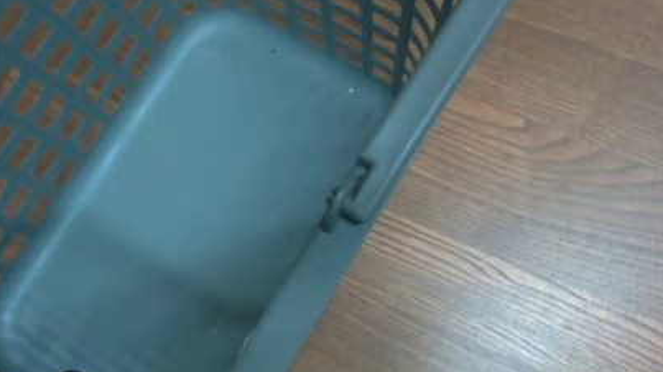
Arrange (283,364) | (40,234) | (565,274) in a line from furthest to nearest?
(40,234)
(565,274)
(283,364)

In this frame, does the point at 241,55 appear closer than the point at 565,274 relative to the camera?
No

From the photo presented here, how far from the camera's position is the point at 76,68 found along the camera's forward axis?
0.42 metres

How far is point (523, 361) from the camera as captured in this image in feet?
1.36

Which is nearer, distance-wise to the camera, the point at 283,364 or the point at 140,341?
the point at 283,364

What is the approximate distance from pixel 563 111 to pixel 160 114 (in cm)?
35.5

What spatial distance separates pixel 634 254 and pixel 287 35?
1.142ft

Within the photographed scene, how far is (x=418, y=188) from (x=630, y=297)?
0.638 feet

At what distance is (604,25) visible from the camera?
47.3 cm

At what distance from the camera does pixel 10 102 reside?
380 mm

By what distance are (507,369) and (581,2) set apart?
0.33 m

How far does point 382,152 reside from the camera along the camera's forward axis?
0.18 metres

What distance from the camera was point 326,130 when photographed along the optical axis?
18.28 inches

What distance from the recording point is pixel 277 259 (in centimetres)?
44.4

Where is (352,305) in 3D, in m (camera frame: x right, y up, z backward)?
(0.018, -0.100, -0.444)

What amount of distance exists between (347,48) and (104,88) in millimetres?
201

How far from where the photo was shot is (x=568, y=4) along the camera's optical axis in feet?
1.58

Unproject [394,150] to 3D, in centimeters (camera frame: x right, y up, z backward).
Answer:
(2.1, 1.2, -18.0)

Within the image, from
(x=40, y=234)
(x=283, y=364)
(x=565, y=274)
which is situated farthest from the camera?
(x=40, y=234)

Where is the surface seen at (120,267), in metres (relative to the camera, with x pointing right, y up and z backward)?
(-0.178, -0.069, -0.460)

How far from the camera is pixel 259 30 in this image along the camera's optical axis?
489 millimetres

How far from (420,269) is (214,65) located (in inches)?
10.08

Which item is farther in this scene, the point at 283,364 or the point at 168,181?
the point at 168,181
